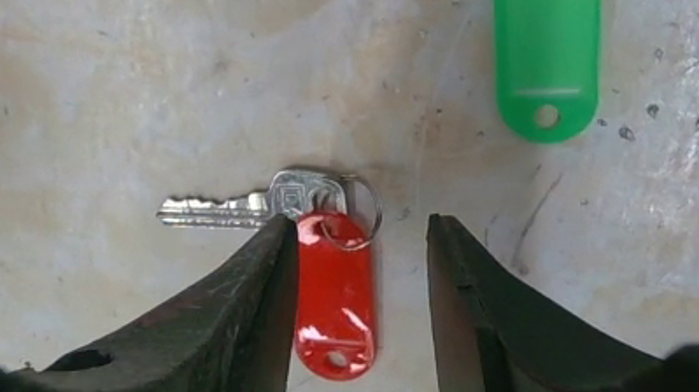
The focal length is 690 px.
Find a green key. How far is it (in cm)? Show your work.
Location: (545, 16)
Edge pixels: (494, 29), (600, 29)
Apparent size = 600 - 494 = 106 px
Actual size ~ 2.2 cm
Distance = focal length * actual size / apparent size = 690 * 2.2 / 106 = 14.3 cm
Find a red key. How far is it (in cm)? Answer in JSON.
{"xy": [335, 329], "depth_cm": 17.7}
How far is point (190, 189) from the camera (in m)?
0.179
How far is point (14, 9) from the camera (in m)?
0.175
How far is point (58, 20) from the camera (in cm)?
17.3
